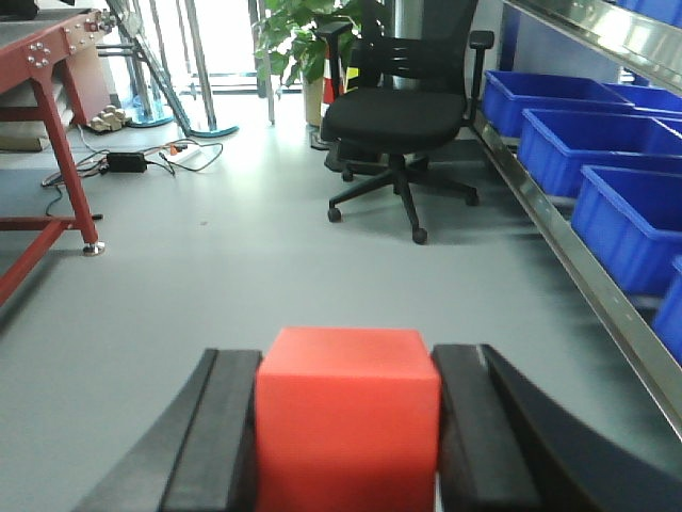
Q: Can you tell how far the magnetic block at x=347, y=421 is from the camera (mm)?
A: 90
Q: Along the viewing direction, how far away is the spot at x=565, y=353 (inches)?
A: 59.7
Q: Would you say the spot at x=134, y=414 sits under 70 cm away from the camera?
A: nope
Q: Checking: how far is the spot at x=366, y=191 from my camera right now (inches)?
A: 86.4
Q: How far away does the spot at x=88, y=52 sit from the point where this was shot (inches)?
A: 79.0
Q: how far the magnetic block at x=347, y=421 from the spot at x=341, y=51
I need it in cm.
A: 269.8
